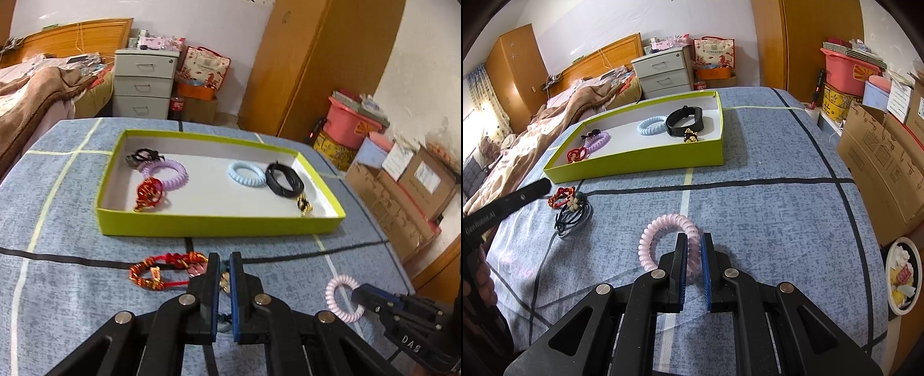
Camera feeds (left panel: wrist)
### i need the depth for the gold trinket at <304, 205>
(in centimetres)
25.6 centimetres

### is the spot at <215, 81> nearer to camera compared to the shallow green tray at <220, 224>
no

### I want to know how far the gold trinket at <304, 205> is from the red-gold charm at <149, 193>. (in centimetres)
18.8 centimetres

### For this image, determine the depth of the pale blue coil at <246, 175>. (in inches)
11.3 inches

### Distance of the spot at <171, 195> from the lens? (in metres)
0.217 metres

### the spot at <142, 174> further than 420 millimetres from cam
no

